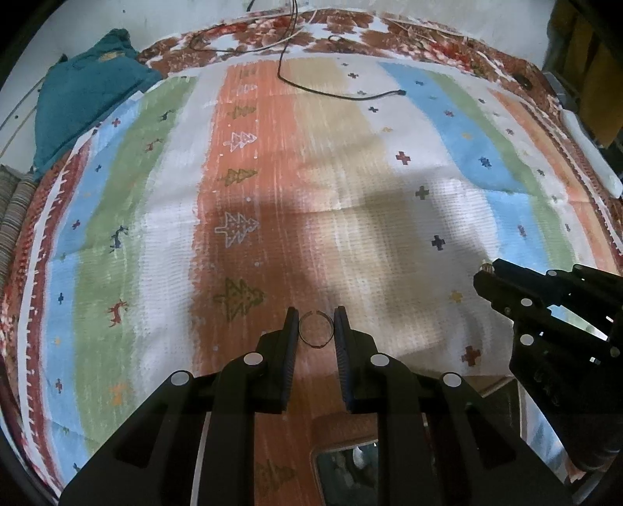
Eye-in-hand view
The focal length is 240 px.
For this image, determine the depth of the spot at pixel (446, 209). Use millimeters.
224
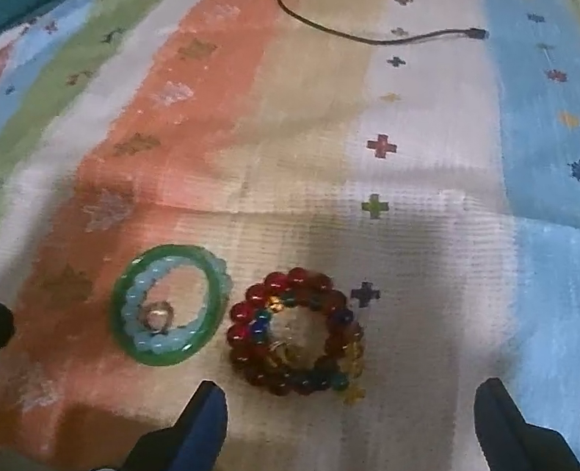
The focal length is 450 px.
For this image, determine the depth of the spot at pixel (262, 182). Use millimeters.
297
